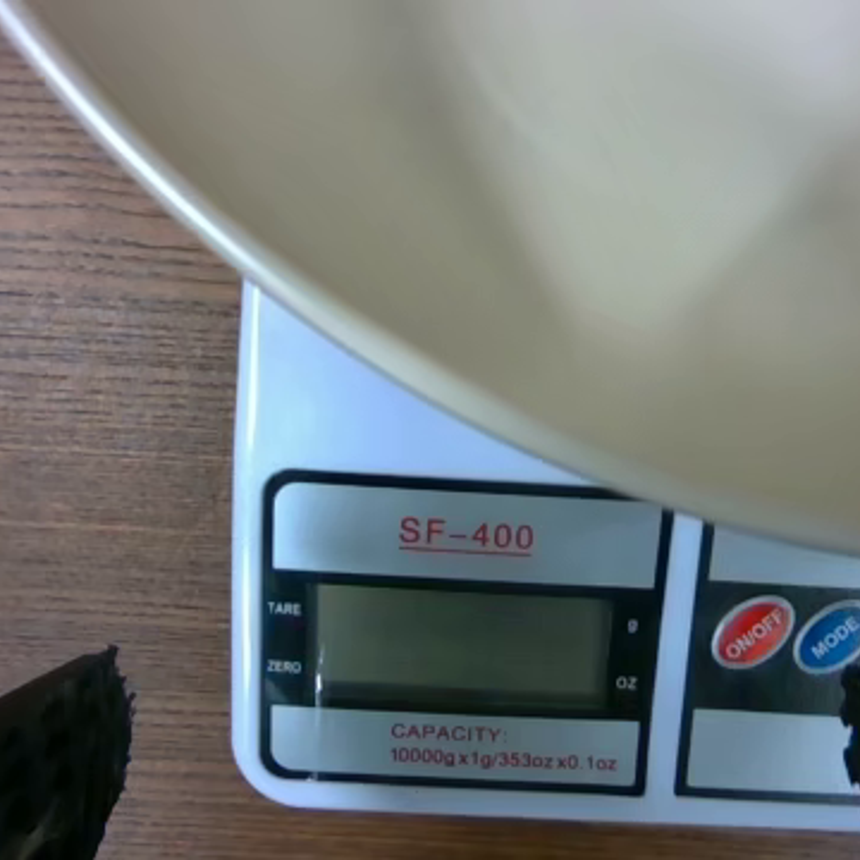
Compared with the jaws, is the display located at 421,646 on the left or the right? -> Hmm, left.
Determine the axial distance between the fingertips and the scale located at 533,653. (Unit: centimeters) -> Close to 3.2 cm.
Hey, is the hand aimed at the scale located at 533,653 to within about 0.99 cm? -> nope
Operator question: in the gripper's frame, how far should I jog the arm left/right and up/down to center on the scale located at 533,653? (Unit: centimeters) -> Move the gripper 0.6 cm right and 2.0 cm down.
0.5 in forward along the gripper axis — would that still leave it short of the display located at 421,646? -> yep
